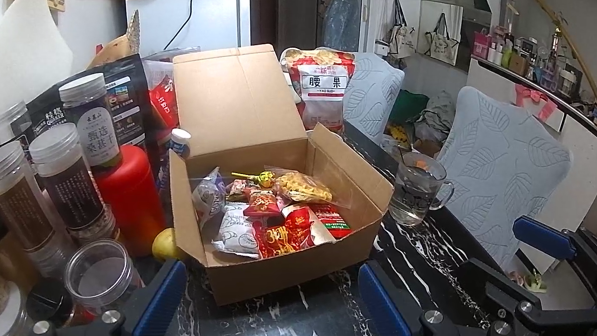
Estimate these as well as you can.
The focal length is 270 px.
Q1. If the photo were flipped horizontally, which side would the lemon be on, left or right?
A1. right

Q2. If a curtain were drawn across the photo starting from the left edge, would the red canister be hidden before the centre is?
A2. yes

